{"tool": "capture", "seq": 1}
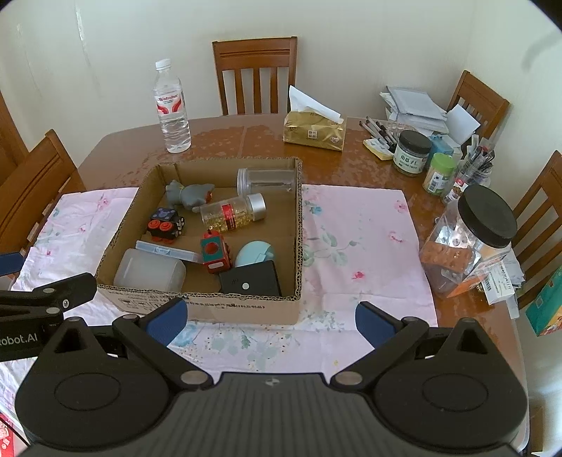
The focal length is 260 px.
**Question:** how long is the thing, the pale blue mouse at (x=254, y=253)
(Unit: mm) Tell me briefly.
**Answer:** About 48 millimeters, I think.

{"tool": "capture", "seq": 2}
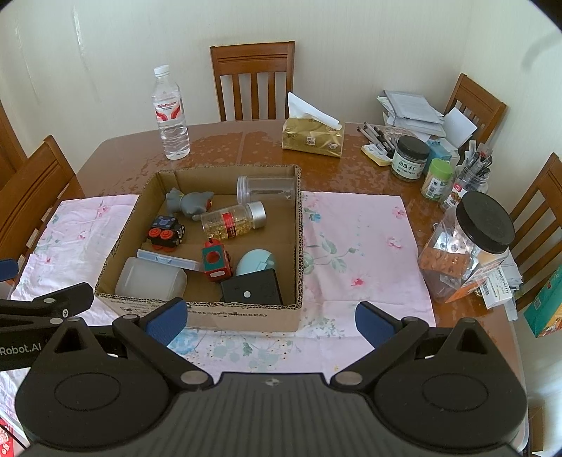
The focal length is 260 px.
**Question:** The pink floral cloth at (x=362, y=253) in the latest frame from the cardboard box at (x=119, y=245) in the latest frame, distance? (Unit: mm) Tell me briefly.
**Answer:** Looks like 356 millimeters.

